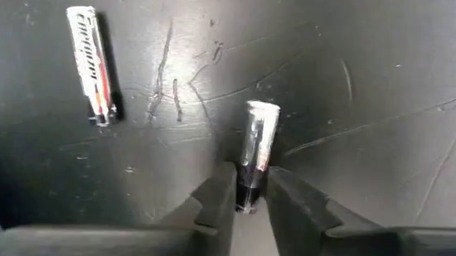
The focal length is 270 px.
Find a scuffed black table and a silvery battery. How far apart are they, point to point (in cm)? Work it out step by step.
Scuffed black table: at (374, 78), depth ≈ 8.8 cm
Silvery battery: at (257, 147), depth ≈ 9.4 cm
Gap in the image plane ≈ 4.4 cm
Depth gap = 9.4 - 8.8 = 0.6 cm
Total distance = √(gap in the image plane² + depth gap²) = √(4.4² + 0.6²) = 4.4 cm
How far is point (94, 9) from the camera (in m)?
0.090
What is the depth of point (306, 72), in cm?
8.9
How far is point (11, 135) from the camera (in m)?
0.106
